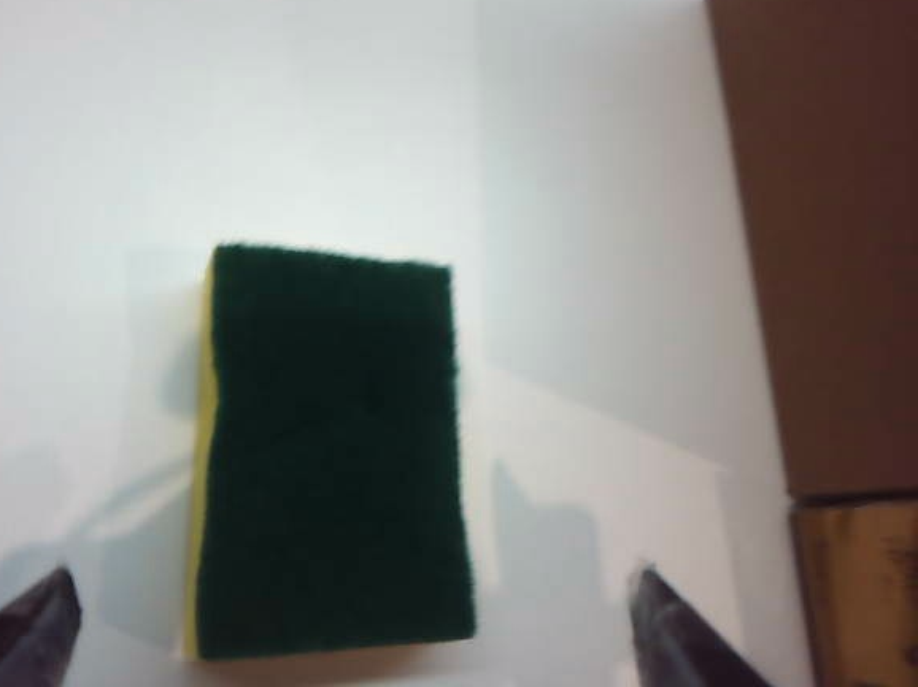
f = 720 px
Operator: What's the camera's distance to the sponge? No need to be exact. Reply in plain English.
Robot: I'd estimate 7 inches.
